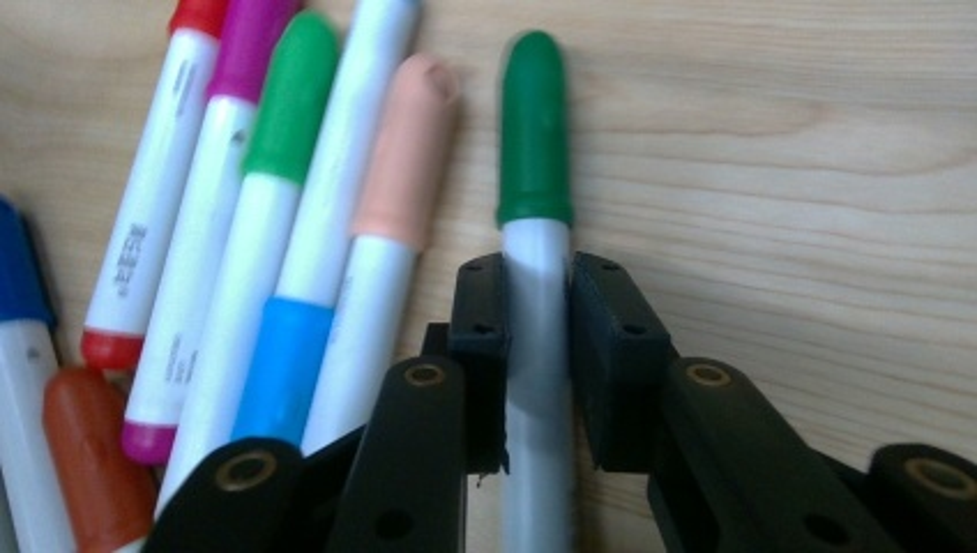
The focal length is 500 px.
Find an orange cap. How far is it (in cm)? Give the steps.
Location: (422, 100)
Edge pixels: (388, 235), (433, 61)
Apparent span = √((433 - 388)² + (235 - 61)²) = 180 px
Real span ≈ 4.3 cm
Depth = focal length · real span / apparent span = 500 · 4.3 / 180 = 11.9 cm
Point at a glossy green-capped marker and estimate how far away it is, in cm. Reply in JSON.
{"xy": [533, 150], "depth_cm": 9.6}
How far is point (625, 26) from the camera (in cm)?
12.4
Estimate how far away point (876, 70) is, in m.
0.11
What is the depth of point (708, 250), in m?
0.11
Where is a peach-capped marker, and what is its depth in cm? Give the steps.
Location: (392, 220)
Edge pixels: (350, 250), (413, 266)
Apparent span = √((413 - 350)² + (266 - 250)²) = 65 px
Real span ≈ 1.4 cm
Depth = focal length · real span / apparent span = 500 · 1.4 / 65 = 10.8 cm
